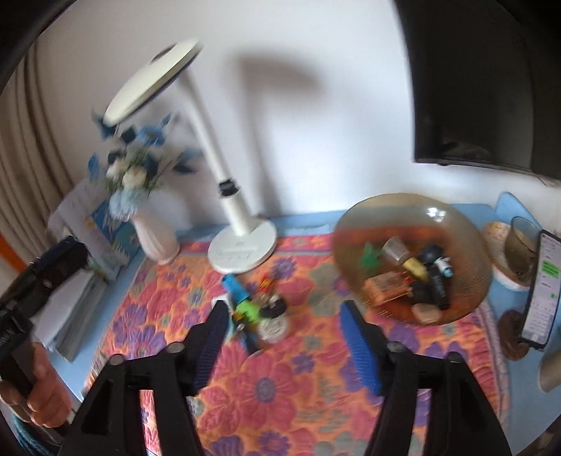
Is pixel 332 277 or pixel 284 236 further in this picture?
pixel 284 236

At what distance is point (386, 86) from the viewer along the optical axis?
284 millimetres

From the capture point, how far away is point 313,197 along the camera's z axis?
48.8 cm

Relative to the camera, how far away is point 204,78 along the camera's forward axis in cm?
31.2

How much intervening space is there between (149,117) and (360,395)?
2.172 feet

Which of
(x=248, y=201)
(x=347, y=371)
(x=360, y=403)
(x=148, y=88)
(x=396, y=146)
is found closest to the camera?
(x=148, y=88)

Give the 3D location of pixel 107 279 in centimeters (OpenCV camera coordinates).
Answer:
(-54.4, 9.6, 50.2)

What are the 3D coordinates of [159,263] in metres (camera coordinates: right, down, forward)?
(-0.320, 0.039, 0.494)

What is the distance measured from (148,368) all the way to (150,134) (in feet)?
1.38

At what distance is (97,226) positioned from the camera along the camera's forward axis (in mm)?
442

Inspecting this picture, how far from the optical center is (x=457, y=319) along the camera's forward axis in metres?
0.18

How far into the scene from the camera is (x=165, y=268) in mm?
474

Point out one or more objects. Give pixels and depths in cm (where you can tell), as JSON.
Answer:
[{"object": "stand", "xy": [514, 335]}, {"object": "clear cup", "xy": [394, 247]}, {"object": "black lighter", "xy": [440, 284], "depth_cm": 25.8}, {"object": "blue tube", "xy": [237, 289], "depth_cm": 36.9}, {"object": "white desk lamp", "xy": [242, 249], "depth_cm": 43.9}, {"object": "TV", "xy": [491, 88]}]

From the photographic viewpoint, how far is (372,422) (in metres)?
0.18

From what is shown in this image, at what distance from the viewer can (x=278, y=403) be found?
225 mm

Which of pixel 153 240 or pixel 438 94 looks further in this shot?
pixel 153 240

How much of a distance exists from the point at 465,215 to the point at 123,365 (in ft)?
2.02

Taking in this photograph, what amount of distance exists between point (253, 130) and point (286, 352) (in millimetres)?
409
